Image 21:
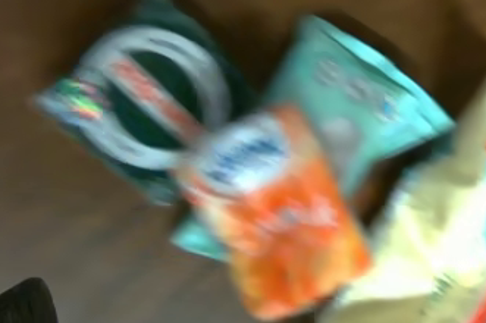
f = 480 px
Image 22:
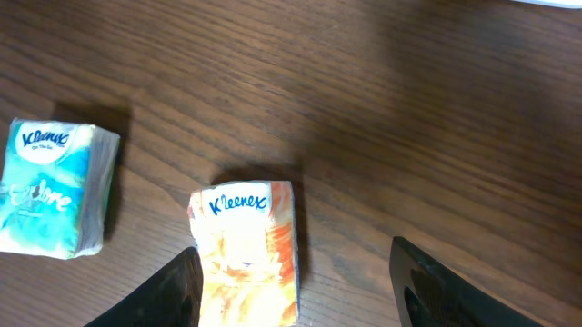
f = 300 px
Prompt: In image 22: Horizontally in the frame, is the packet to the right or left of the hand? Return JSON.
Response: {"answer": "left"}

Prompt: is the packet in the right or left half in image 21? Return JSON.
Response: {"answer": "right"}

